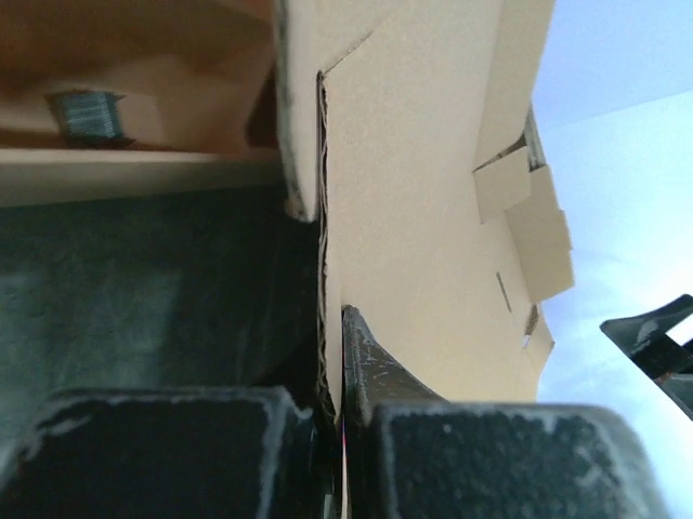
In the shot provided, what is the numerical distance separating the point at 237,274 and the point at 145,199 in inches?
1.82

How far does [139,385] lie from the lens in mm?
125

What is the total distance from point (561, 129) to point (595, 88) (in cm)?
11.7

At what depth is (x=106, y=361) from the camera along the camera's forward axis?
0.118m

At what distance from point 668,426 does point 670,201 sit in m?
0.393

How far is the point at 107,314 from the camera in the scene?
12.0cm

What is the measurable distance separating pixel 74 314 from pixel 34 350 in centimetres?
1.3

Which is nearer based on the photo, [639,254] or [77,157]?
[77,157]

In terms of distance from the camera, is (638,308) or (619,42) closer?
(619,42)

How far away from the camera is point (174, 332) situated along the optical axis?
0.138m

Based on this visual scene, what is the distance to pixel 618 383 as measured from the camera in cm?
75.5

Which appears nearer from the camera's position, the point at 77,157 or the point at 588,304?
the point at 77,157

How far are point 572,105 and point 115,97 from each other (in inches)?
35.00

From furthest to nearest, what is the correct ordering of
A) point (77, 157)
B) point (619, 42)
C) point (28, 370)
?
point (619, 42)
point (28, 370)
point (77, 157)

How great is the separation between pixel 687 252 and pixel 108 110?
0.907 metres

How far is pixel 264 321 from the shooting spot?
0.177 m

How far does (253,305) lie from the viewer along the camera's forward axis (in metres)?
0.174

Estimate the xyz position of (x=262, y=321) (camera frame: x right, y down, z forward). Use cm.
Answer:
(-3.5, 2.5, 17.7)

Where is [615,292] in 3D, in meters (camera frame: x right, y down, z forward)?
(0.500, 0.056, 0.778)

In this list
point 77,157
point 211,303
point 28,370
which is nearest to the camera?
point 77,157

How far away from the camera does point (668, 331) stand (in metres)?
0.500

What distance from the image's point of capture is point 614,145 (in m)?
0.813

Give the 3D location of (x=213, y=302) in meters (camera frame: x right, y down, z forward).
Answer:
(-0.048, 0.015, 0.155)
